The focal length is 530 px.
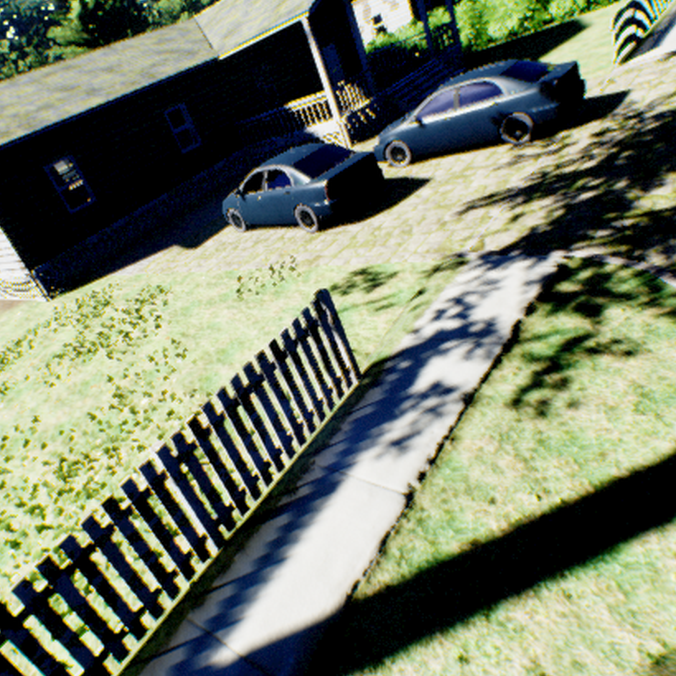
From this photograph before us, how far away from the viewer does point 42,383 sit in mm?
9964

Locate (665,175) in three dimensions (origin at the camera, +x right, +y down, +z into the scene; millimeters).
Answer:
(4771, -2428, 8318)

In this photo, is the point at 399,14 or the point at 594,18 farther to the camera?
the point at 399,14

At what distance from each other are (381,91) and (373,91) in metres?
1.53

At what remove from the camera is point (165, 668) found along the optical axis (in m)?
4.02

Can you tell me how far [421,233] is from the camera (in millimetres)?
9792

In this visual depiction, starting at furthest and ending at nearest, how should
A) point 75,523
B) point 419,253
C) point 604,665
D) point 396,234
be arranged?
point 396,234
point 419,253
point 75,523
point 604,665

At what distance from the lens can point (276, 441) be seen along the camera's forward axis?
6078 mm

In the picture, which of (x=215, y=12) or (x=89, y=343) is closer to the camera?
(x=89, y=343)

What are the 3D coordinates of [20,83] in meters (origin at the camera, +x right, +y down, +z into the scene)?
(-11.60, -9.34, 17.66)

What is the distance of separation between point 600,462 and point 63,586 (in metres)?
4.19

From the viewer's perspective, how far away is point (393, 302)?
794 cm

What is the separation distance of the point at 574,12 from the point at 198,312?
2545 centimetres

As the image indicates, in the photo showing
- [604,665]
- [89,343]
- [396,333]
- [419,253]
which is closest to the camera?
[604,665]

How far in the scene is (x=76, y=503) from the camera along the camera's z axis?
6.17 m

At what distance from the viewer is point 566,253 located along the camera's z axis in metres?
7.28

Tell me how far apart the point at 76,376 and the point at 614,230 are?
9200mm

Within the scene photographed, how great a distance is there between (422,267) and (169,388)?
444 centimetres

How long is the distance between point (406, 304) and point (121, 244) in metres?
14.6

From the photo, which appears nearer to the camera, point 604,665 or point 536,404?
point 604,665

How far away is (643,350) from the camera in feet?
17.4

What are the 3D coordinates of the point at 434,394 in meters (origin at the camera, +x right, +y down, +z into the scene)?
(0.98, 0.58, 5.73)

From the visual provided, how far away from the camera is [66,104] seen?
15050mm
